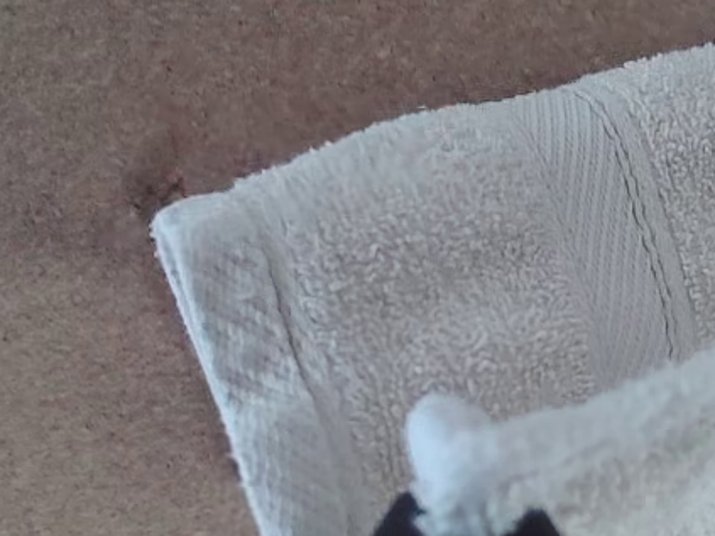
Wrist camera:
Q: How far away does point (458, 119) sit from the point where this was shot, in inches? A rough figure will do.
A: 7 inches
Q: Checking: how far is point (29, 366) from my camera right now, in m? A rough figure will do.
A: 0.19 metres
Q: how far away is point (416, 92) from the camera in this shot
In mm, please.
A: 192 millimetres
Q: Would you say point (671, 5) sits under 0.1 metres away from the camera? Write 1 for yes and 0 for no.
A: 0
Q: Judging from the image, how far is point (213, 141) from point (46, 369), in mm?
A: 60 millimetres
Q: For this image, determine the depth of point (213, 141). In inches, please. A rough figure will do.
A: 7 inches
